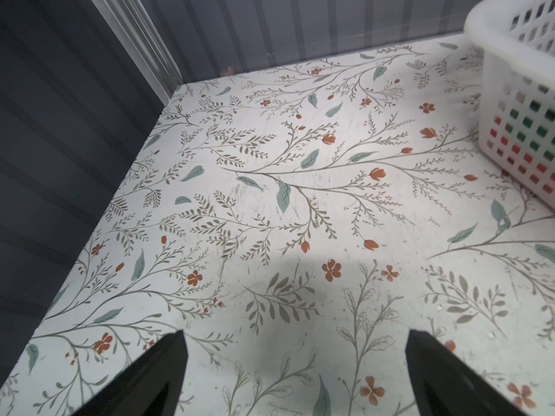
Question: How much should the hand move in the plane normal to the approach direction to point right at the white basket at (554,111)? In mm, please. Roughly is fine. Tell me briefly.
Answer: Shift 155 millimetres right and 74 millimetres up.

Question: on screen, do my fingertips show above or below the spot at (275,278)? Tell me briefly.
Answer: In the shot, the fingertips are below the spot at (275,278).

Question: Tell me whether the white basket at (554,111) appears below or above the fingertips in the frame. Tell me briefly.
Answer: The white basket at (554,111) appears above the fingertips in the frame.

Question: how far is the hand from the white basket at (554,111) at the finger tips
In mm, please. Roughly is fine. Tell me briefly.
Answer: 192 millimetres, roughly.

